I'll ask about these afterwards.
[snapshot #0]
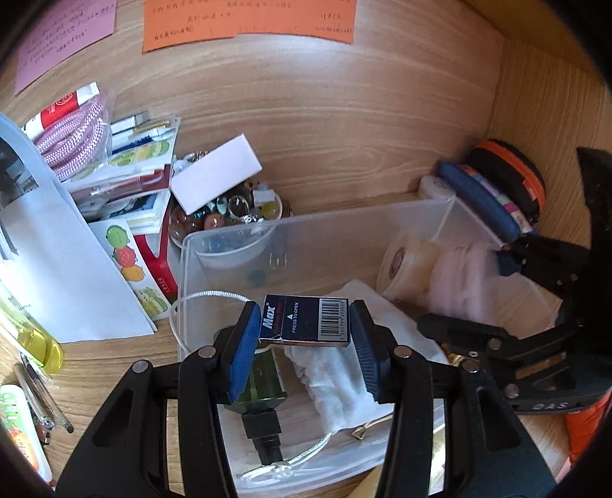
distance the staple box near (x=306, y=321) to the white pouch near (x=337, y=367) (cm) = 3.1
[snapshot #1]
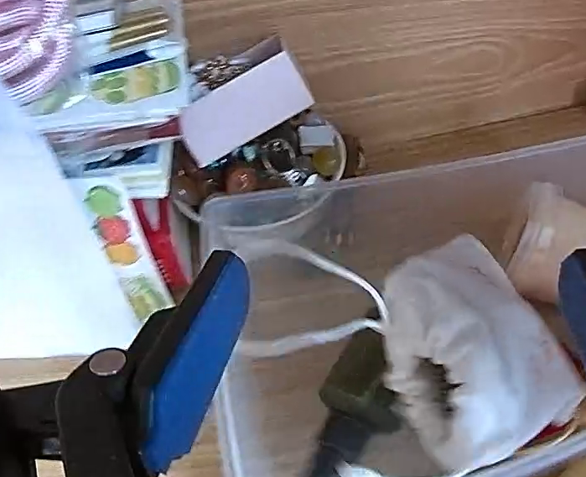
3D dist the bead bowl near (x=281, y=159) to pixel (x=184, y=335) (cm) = 20.0
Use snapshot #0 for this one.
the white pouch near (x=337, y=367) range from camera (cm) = 11.2
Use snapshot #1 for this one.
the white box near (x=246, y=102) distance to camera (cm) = 25.6
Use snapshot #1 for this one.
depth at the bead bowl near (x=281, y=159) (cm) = 28.4
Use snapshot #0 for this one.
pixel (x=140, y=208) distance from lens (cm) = 12.9
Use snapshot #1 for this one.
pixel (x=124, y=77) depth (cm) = 21.9
